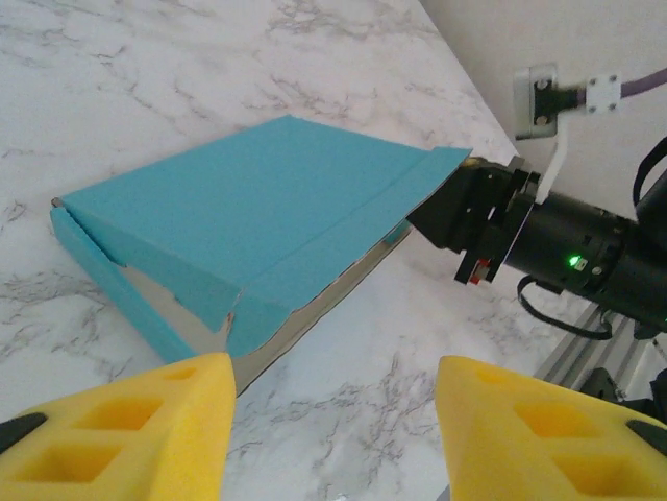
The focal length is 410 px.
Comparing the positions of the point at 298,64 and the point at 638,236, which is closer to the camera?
the point at 638,236

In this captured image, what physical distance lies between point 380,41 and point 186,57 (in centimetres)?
30.5

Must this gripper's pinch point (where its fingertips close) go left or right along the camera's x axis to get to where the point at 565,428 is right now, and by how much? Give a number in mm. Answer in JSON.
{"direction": "right", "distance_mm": 38}

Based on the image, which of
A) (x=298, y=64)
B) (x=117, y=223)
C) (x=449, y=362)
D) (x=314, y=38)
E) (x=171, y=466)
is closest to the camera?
(x=171, y=466)

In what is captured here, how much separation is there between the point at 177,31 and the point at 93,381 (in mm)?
285

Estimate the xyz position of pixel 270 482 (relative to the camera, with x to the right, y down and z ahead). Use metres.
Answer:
(-0.035, 0.132, 0.229)

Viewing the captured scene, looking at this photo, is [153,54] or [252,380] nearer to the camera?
[252,380]

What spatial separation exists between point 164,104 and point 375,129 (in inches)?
8.85

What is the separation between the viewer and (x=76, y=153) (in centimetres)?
24.9

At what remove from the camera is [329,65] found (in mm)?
450

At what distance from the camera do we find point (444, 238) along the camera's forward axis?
27.6 cm

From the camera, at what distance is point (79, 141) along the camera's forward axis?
0.253m

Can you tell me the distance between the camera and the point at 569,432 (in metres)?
0.067

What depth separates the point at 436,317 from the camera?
366mm

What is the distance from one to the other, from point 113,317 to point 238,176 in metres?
0.103

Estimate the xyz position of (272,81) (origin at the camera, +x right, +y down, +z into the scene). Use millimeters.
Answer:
(-56, -157, 382)

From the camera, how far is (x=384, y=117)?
0.463m

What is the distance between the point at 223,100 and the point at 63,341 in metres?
0.220

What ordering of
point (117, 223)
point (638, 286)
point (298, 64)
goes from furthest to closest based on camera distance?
point (298, 64) → point (638, 286) → point (117, 223)

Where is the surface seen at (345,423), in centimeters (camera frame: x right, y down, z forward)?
(0.9, 11.6, 27.1)

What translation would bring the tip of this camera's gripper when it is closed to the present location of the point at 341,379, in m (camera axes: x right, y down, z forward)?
(0.005, 0.061, 0.188)

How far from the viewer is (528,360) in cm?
41.6

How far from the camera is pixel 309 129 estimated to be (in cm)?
30.6

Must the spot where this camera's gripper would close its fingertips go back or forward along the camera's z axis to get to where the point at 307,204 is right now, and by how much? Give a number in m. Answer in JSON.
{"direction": "forward", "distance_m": 0.107}

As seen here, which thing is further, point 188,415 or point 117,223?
point 117,223

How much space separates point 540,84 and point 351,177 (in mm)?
118

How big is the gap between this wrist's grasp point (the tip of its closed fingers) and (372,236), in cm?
8.7
